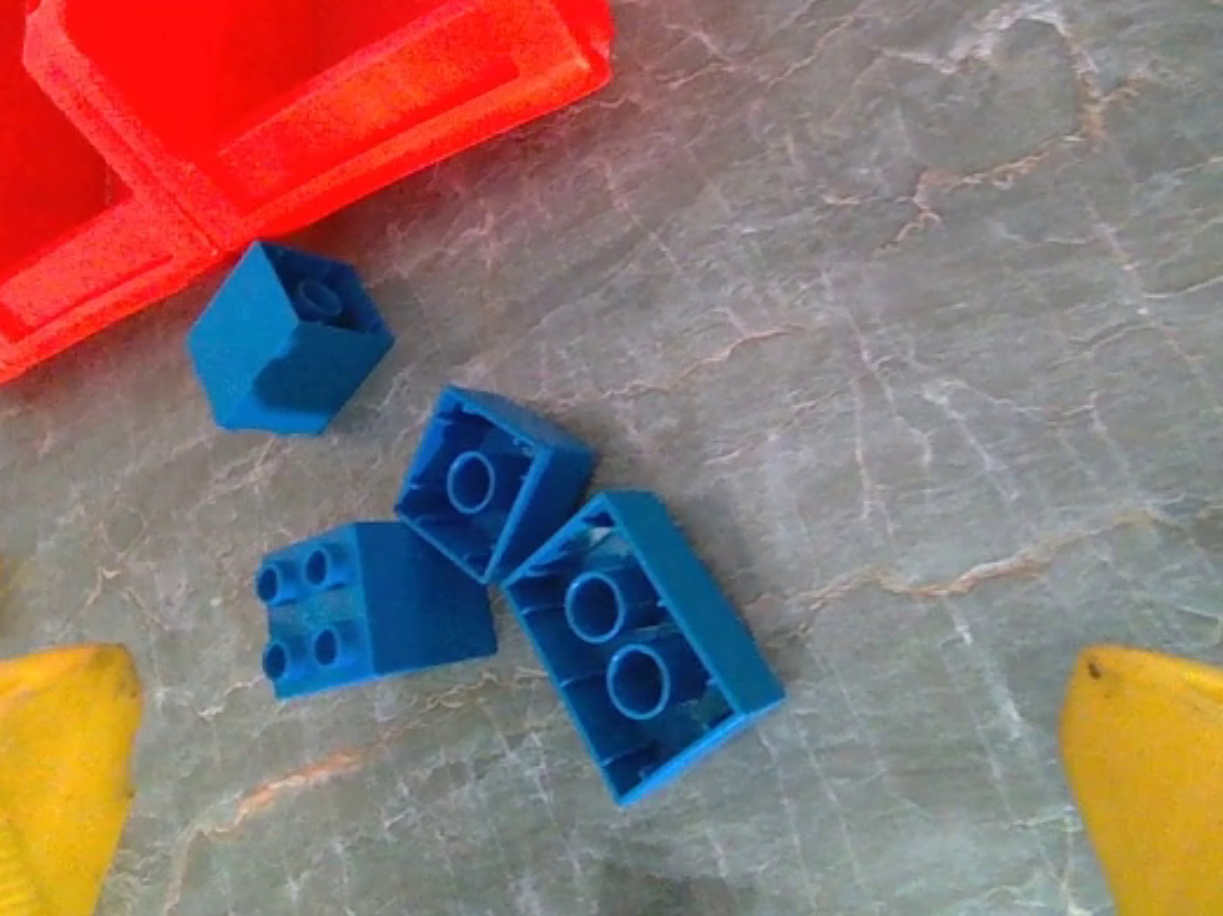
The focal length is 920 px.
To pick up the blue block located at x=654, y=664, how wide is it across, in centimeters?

3.6

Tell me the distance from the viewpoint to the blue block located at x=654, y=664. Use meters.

0.173

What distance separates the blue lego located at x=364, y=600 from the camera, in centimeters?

18.6

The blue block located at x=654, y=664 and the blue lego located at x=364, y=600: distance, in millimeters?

60

